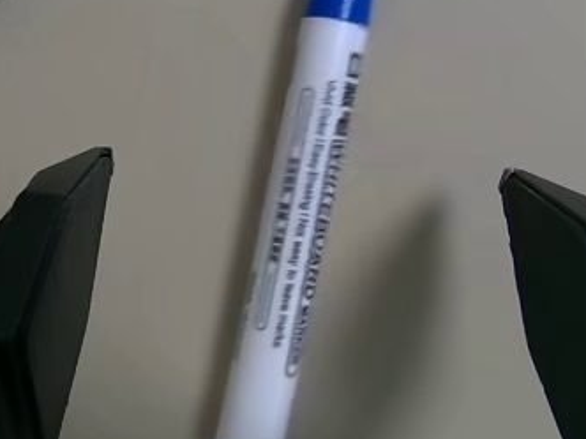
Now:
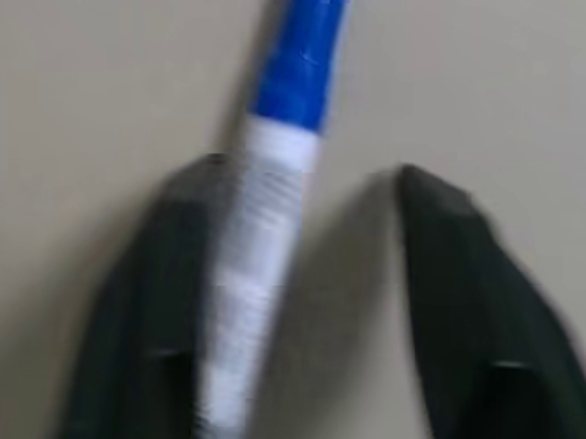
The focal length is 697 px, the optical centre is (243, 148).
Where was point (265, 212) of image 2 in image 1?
moved
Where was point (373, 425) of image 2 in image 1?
[476, 330]
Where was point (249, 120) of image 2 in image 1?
moved
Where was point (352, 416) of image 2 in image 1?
[457, 321]
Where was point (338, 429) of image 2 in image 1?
[443, 332]
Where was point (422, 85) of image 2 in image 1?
[535, 16]
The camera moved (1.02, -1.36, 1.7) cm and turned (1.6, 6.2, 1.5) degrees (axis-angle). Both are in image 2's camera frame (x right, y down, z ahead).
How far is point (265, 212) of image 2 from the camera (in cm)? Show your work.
In image 1: it moved, so can't triangulate
Depth ≈ 12.7 cm
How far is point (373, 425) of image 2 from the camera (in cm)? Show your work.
In image 1: (476, 330)
Lens distortion: small
With the camera's turn undone = (476, 330) rotated by (-1.6, -6.2, -1.5) degrees = (401, 340)
Shift in y = 340 − 425 = -85 px
Pixels from centre = 340 − 148 = 192 px
Depth = (focal length × move down − pixels from centre × move ahead) / shift = (697 × (-1.36) − 192 × 1.7) / (-85) = (-947.92 − 326.4) / (-85) = -1274.32 / (-85) = 15.0 cm
